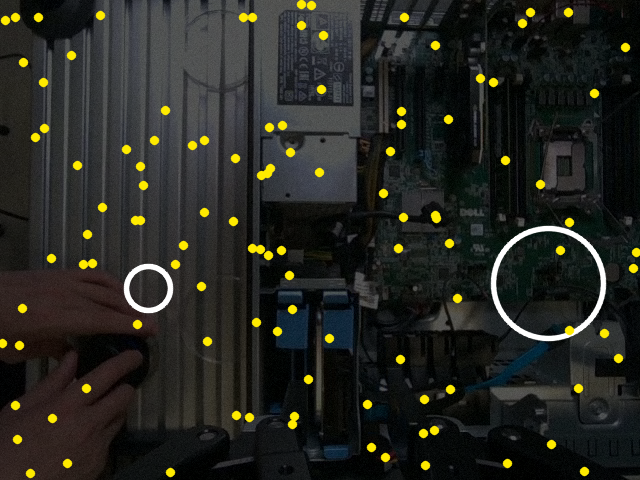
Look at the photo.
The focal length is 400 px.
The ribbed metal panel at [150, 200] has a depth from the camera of 42.6 centimeters.
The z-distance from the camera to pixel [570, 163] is 42.0 centimeters.
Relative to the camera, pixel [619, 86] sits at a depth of 41.1 centimeters.
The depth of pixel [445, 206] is 41.5 centimeters.
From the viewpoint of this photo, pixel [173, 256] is 42.7 centimeters away.
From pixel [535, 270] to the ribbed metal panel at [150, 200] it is 42.2 centimeters.
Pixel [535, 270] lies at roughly 41.8 centimeters from the camera.
